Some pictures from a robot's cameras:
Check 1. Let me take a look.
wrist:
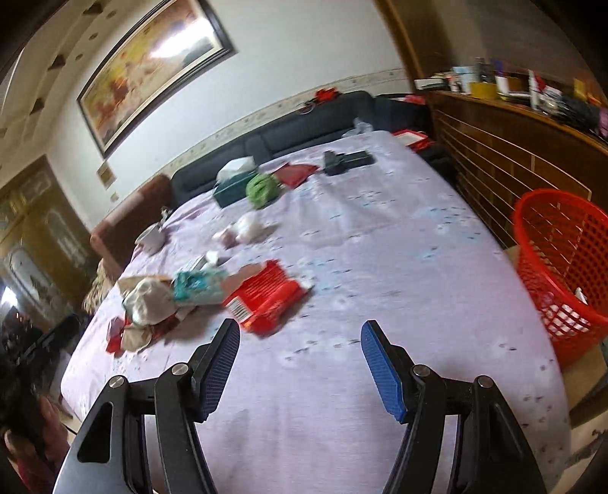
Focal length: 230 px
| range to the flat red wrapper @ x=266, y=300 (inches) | 10 |
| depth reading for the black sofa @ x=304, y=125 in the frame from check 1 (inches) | 55 |
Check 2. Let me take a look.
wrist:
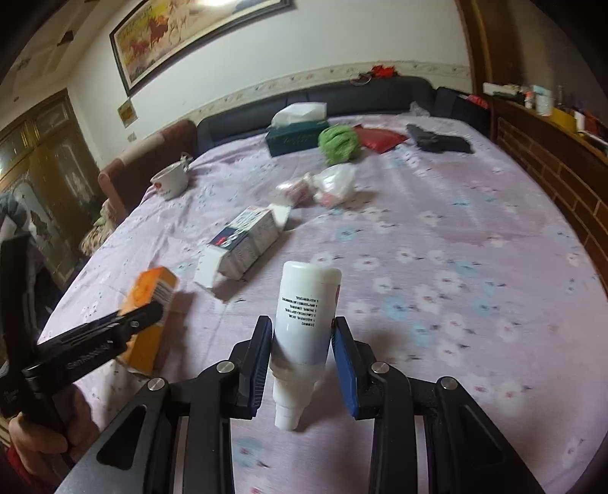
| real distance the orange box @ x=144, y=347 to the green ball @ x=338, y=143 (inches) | 15 |
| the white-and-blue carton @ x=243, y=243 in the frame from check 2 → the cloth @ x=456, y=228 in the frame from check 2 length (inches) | 9 |
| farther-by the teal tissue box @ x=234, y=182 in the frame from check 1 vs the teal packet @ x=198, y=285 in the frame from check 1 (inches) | 12 |
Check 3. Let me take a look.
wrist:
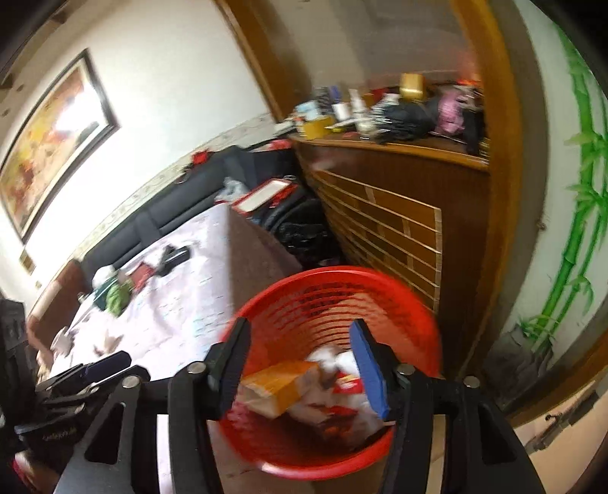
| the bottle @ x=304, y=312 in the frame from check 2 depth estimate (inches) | 4 |
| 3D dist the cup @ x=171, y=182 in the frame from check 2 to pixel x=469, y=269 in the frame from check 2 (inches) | 22 |
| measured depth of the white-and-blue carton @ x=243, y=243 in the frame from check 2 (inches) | 9 |
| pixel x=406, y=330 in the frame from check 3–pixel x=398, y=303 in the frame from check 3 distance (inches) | 1 |
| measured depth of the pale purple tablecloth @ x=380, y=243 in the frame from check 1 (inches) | 11 |
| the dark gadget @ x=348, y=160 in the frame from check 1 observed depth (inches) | 19 |
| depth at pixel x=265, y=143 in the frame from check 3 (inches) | 53 |
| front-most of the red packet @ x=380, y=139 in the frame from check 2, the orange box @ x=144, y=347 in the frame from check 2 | orange box |
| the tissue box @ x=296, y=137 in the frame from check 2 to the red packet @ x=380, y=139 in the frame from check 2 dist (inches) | 7 |
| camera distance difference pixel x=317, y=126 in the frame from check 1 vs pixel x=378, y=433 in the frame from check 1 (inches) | 49 |
